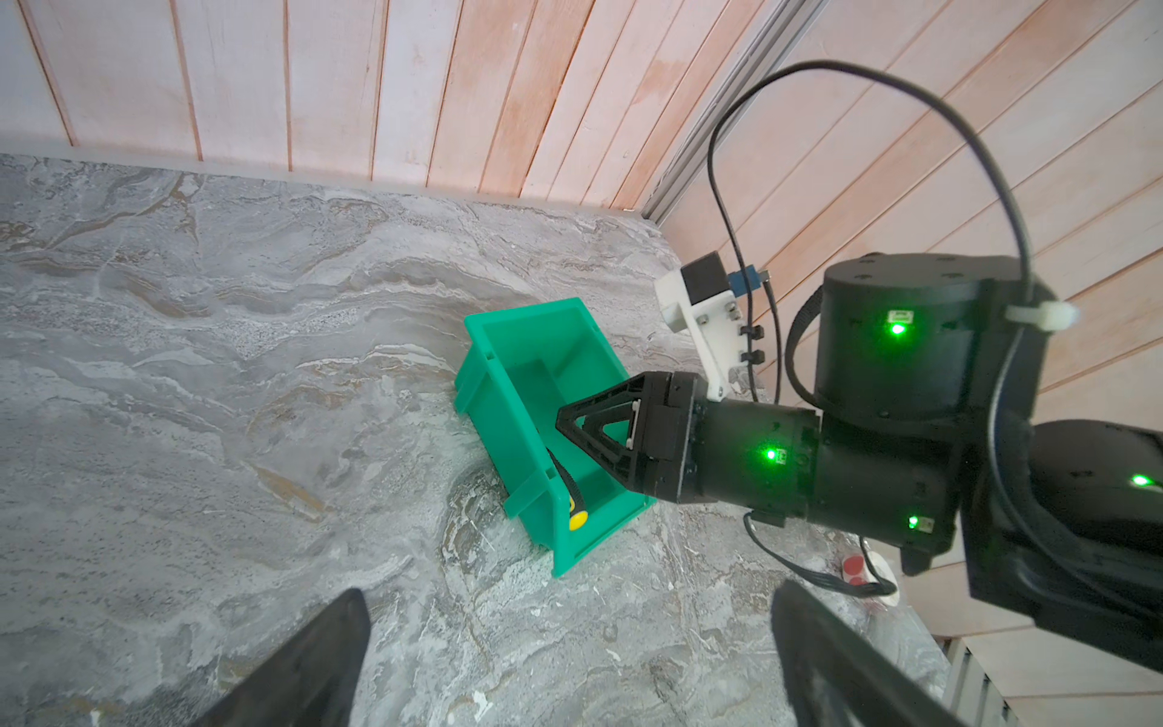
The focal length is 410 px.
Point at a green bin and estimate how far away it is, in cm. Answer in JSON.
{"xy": [543, 359], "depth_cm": 39.7}
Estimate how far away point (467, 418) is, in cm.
33.9
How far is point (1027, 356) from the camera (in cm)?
14.1
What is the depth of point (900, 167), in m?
0.489
